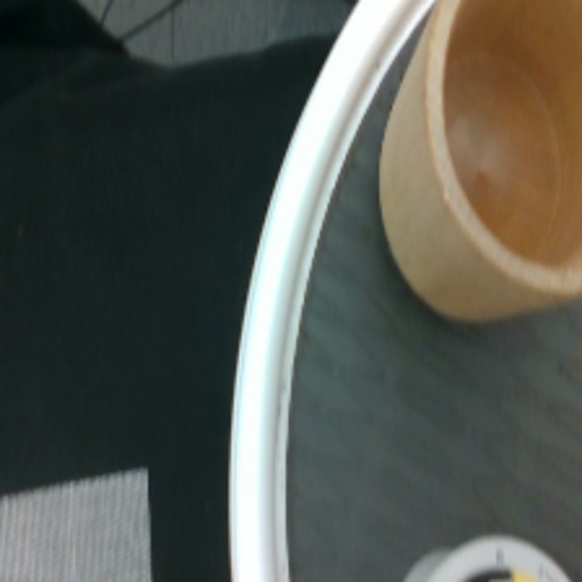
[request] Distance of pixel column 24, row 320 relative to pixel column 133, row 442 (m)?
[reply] 0.082
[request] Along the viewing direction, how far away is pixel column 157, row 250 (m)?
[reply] 0.390
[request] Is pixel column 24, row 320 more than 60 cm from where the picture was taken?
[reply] no
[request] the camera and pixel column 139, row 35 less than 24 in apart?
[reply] no
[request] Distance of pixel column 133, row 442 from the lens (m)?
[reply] 0.377
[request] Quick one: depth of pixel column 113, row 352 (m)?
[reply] 0.383
